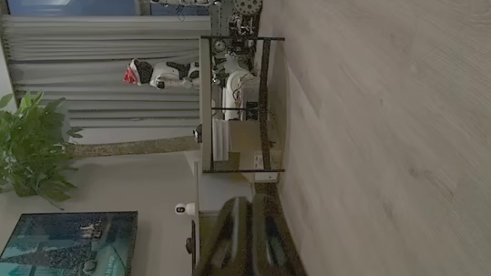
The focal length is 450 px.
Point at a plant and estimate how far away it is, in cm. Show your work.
Position in the image: (26, 154)
Endpoints: (20, 196), (33, 93)
Size in the image = √((33 - 20)² + (196 - 93)²) = 104 px
Physical size ≈ 76.2 cm
Depth = focal length · physical size / size in the image = 450 · 76.2 / 104 = 329.7 cm
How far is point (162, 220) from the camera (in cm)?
289.7
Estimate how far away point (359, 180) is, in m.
1.33
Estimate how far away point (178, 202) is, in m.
3.04
